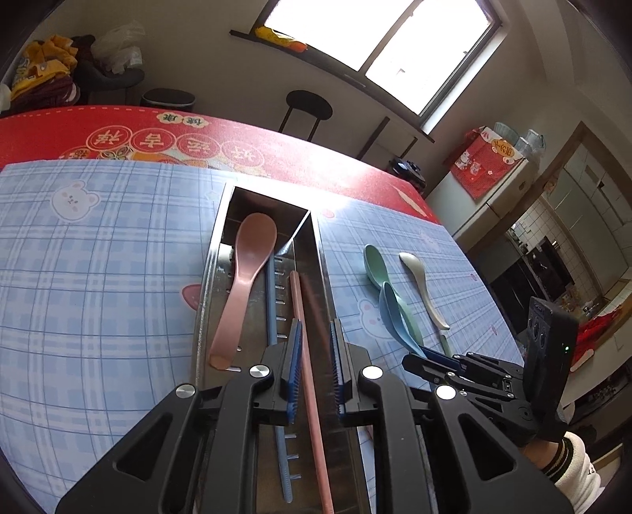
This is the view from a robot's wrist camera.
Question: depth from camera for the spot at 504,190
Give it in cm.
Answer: 132 cm

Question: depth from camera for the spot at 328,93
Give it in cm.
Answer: 106 cm

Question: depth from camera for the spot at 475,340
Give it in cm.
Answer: 35 cm

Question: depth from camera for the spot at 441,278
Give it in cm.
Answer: 42 cm

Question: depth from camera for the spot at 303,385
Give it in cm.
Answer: 16 cm

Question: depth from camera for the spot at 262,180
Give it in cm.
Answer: 32 cm

